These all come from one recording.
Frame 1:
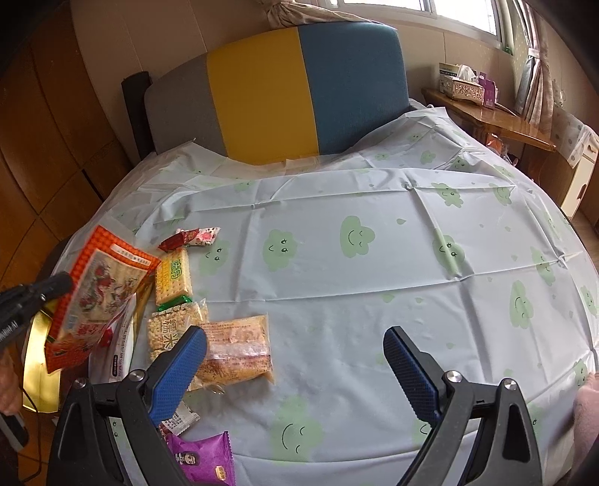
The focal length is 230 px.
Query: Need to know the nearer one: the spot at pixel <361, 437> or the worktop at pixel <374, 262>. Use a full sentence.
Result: Checking the spot at pixel <361, 437> against the worktop at pixel <374, 262>, the one with less depth is the spot at pixel <361, 437>.
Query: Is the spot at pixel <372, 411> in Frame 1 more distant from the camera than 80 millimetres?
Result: yes
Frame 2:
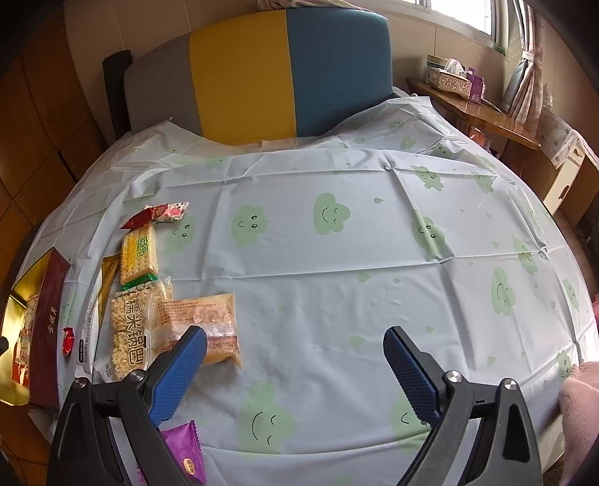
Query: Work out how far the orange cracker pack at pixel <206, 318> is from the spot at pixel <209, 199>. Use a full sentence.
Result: The straight-line distance between the orange cracker pack at pixel <206, 318> and the spot at pixel <209, 199> is 191 millimetres.
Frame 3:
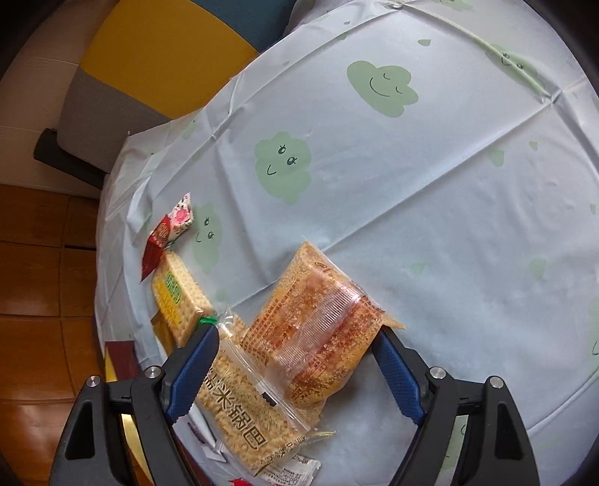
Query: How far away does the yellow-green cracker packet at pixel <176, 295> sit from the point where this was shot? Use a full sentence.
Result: The range from the camera to the yellow-green cracker packet at pixel <176, 295> is 180 millimetres.
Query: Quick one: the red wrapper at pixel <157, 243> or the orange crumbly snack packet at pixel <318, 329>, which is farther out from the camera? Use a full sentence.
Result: Between the orange crumbly snack packet at pixel <318, 329> and the red wrapper at pixel <157, 243>, the one lying at greater depth is the red wrapper.
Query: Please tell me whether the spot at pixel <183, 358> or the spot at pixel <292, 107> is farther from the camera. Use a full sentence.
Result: When the spot at pixel <183, 358> and the spot at pixel <292, 107> are compared by camera distance, the farther is the spot at pixel <292, 107>.
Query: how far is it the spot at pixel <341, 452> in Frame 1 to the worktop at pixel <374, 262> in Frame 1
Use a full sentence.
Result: The estimated distance from the worktop at pixel <374, 262> in Frame 1 to the spot at pixel <341, 452> in Frame 1 is 201 millimetres.
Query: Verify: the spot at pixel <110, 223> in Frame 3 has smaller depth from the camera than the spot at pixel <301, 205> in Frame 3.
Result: no
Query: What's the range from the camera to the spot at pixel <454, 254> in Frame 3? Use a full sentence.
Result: The range from the camera to the spot at pixel <454, 254> in Frame 3 is 95 millimetres.
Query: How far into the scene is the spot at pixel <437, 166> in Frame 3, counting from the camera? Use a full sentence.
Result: In camera coordinates, the spot at pixel <437, 166> in Frame 3 has a depth of 101 millimetres.
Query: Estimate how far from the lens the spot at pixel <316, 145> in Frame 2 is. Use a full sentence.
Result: The depth of the spot at pixel <316, 145> in Frame 2 is 600 millimetres.
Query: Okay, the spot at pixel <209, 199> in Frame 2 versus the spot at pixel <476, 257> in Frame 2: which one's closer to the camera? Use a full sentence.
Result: Between the spot at pixel <209, 199> in Frame 2 and the spot at pixel <476, 257> in Frame 2, the one more in the foreground is the spot at pixel <476, 257> in Frame 2.
